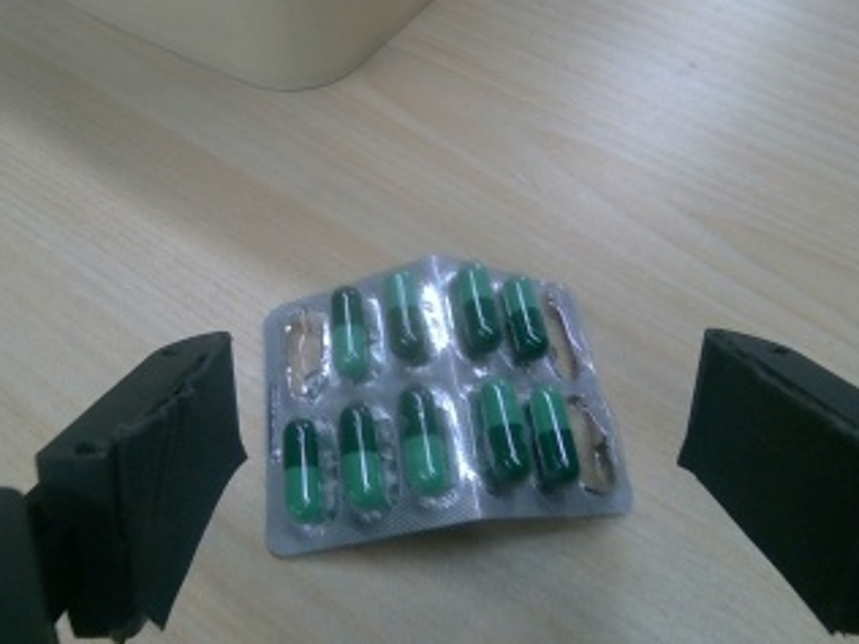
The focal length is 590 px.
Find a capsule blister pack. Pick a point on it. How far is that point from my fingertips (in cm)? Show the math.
Where the fingertips would meet: pixel (456, 352), depth ~ 11.2 cm
Capsule blister pack: pixel (441, 414), depth ~ 11.5 cm
Forward = object depth - fingertip depth = 11.5 - 11.2 = 0.3 cm
Right of the fingertips ~ -0.3 cm
Down from the fingertips ~ 1.2 cm
Total distance = sqrt(forward**2 + right**2 + down**2) = sqrt(0.3**2 + (-0.3)**2 + 1.2**2) = 1.3 cm
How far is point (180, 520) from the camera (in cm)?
7.4
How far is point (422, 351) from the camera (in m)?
0.121
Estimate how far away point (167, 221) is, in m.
0.157
